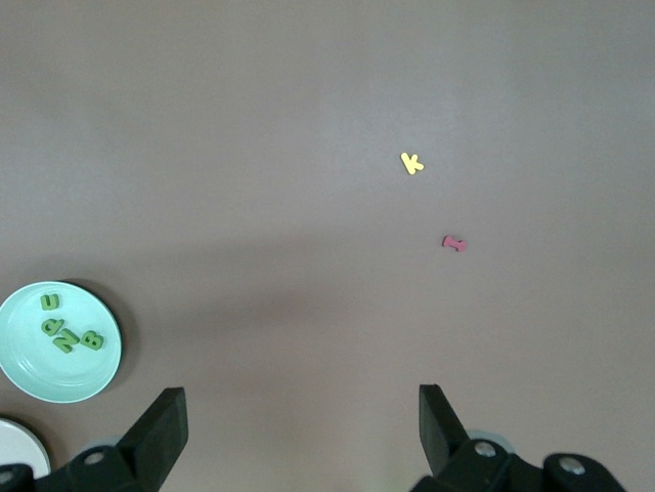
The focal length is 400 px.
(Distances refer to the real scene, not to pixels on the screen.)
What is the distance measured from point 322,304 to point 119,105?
42.3cm

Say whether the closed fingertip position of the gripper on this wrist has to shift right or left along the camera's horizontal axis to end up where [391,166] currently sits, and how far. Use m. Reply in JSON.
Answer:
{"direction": "right", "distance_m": 0.102}

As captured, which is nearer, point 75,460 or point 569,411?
point 75,460

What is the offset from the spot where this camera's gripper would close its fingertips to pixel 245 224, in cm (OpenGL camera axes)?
(-11.8, 9.4, -43.8)

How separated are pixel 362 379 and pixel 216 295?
27.0 centimetres

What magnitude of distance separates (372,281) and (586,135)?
38.0 centimetres

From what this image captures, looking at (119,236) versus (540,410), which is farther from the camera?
(540,410)

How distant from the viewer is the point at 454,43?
0.55m

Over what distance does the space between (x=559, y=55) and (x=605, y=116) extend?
0.363 feet

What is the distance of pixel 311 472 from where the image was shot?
670mm

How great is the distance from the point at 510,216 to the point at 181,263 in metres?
0.51

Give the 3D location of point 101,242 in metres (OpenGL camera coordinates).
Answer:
(-0.352, 0.008, -0.608)

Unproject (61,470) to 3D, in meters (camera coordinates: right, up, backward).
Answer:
(-0.070, -0.058, -0.102)

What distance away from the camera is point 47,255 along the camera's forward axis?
2.010 feet

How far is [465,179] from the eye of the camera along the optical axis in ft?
1.92

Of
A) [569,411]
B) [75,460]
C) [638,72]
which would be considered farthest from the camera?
[569,411]

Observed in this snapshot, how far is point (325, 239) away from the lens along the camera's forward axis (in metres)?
0.60

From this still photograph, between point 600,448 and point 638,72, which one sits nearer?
point 638,72

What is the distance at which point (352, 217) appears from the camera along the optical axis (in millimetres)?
598

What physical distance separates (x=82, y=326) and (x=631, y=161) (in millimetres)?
876

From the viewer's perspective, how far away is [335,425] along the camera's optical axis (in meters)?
0.66

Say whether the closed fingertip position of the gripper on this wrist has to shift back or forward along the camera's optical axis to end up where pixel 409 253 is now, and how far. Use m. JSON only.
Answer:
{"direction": "forward", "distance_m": 0.441}

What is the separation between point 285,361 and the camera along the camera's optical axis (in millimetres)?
637

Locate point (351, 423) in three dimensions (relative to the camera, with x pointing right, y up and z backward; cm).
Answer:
(3.6, -29.1, -65.3)

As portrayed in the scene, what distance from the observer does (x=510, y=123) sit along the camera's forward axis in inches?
22.51

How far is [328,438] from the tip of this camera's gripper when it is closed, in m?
0.56

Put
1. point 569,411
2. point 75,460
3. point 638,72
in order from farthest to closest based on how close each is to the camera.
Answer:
1. point 569,411
2. point 638,72
3. point 75,460
